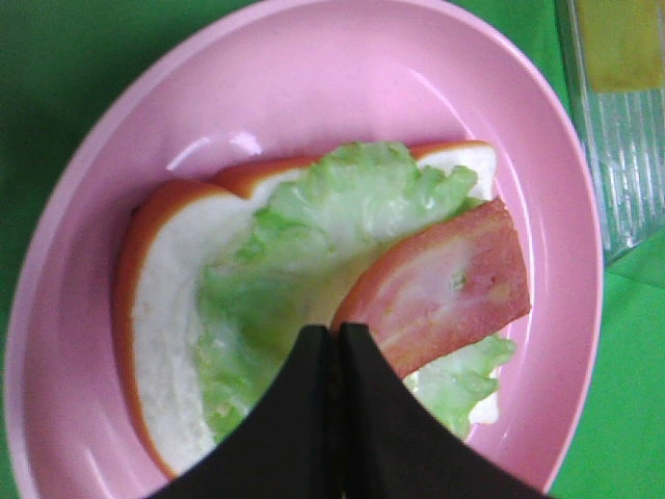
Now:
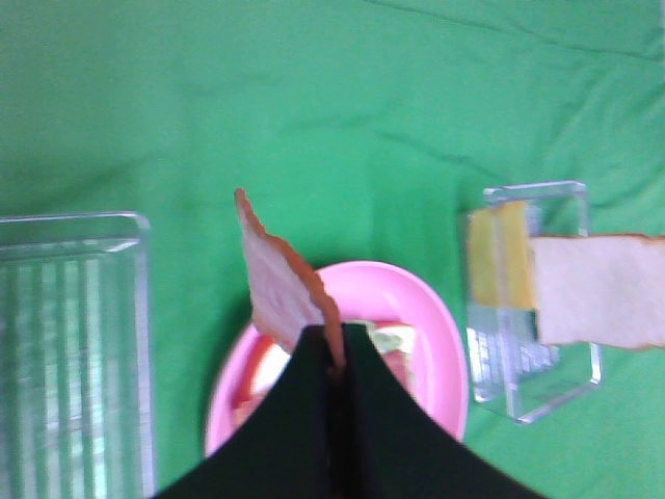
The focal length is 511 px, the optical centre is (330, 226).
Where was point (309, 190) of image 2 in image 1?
out of view
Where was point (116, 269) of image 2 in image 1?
out of view
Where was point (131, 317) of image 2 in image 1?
out of view
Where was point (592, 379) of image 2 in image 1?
out of view
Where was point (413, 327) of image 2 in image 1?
[491, 147]
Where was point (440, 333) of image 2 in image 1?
[541, 150]
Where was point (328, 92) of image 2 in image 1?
out of view
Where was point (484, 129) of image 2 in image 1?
out of view
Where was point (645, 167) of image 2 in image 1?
out of view
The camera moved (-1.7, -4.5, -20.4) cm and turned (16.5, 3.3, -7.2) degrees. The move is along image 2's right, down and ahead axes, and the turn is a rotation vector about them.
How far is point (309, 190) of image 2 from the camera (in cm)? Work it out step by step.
Same point in image 1: out of view, so can't triangulate
Depth: about 37.4 cm
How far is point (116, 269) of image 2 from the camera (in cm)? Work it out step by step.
Same point in image 1: out of view, so can't triangulate
Depth: about 29.3 cm
